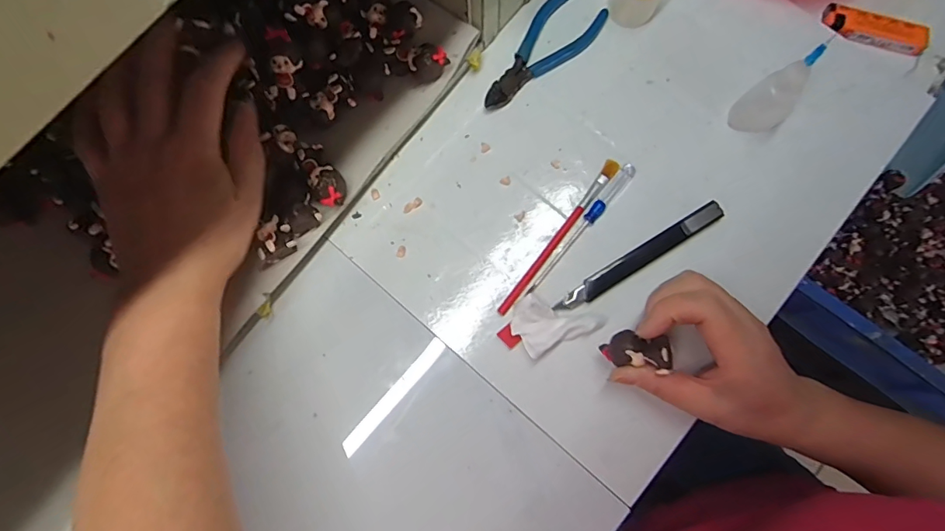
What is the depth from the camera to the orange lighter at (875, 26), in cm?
39.7
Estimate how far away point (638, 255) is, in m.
0.35
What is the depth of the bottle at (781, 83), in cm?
34.3
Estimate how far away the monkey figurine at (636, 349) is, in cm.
31.2
